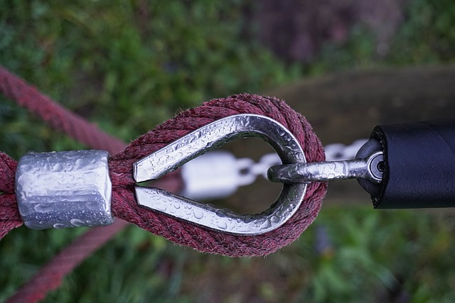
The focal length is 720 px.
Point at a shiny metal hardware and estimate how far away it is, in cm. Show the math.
Location: (207, 144)
Edges: (136, 181), (305, 161)
Size in the image = sqrt((305 - 136)**2 + (181 - 161)**2) = 170 px
True size ~ 9.9 cm
Depth = focal length * true size / size in the image = 720 * 9.9 / 170 = 41.9 cm
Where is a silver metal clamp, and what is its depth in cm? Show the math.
Location: (64, 189)
Edges: (15, 189), (111, 189)
Size in the image = 111 - 15 = 96 px
True size ~ 5.4 cm
Depth = focal length * true size / size in the image = 720 * 5.4 / 96 = 40.5 cm
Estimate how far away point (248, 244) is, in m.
0.422
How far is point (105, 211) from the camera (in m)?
0.408
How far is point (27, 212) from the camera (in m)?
0.407
